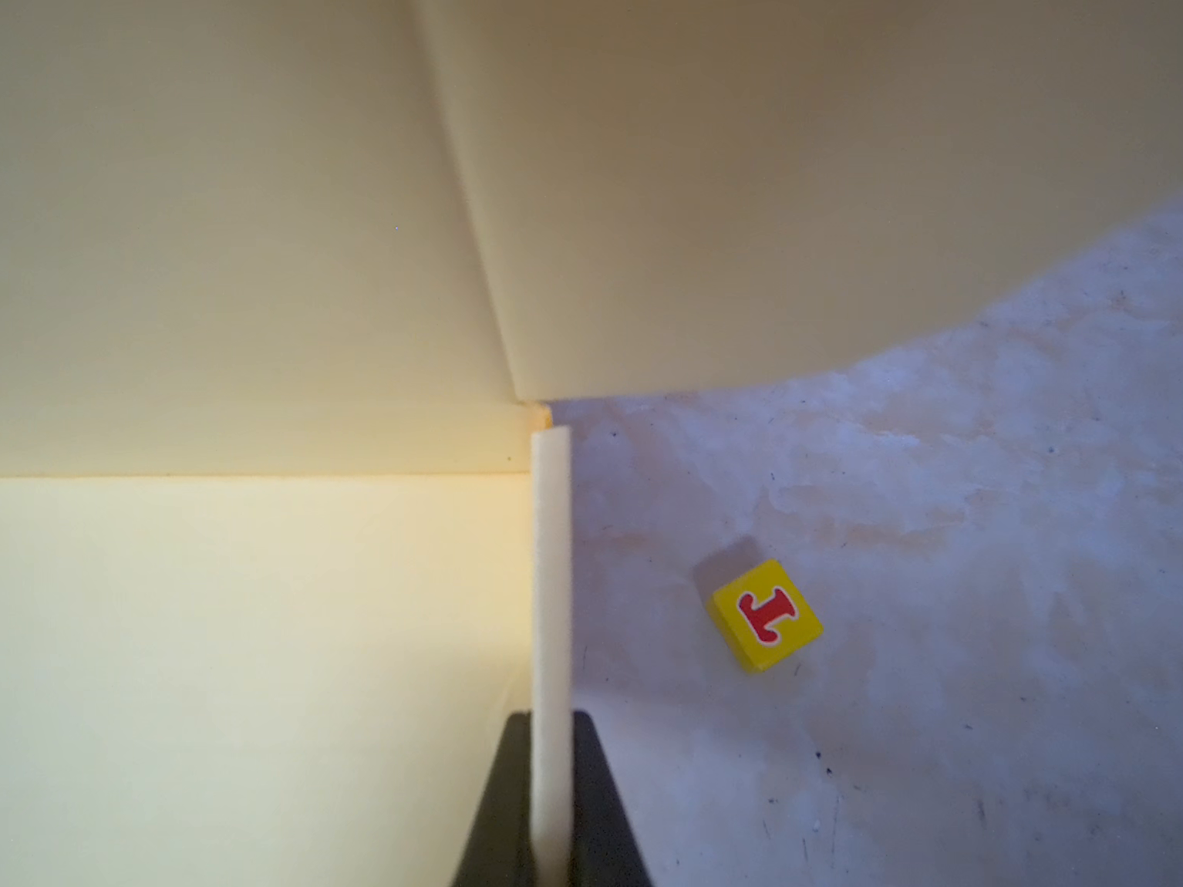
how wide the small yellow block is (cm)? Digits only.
3.2
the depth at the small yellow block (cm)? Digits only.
19.3
